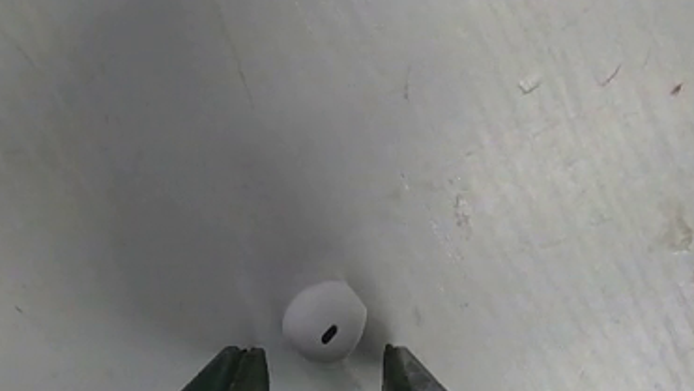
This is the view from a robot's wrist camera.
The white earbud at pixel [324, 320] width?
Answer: 1.7 cm.
